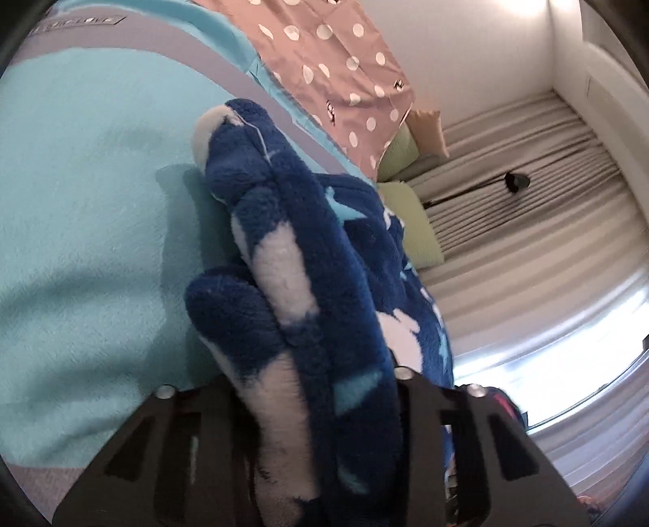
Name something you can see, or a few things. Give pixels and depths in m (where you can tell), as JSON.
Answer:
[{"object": "turquoise rug", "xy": [81, 194]}, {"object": "small blue fleece garment", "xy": [324, 259], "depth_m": 0.071}, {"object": "pink polka-dot cloth", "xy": [336, 61], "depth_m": 0.737}, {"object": "curtain", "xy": [527, 170], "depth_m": 1.112}]

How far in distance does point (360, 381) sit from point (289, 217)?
52 mm

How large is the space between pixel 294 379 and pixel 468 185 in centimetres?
168.7

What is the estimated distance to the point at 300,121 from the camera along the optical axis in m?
0.586

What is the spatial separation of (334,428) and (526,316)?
1520mm

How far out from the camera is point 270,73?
46.0 centimetres

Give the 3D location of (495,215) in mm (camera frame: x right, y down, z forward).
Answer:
(1023, -288, 1204)

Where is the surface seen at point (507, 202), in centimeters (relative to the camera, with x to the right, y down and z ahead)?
(110.7, -36.8, 115.9)

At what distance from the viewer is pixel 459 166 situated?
1.380 metres

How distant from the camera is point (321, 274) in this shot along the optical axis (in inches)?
2.77

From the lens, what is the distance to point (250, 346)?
66 mm

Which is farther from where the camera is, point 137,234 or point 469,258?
point 469,258

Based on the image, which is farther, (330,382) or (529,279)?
(529,279)

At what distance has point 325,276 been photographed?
0.230 ft

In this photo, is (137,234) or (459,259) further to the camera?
(459,259)

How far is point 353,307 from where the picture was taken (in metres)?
0.069

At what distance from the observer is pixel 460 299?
126.8 cm

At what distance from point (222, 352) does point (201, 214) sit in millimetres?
70
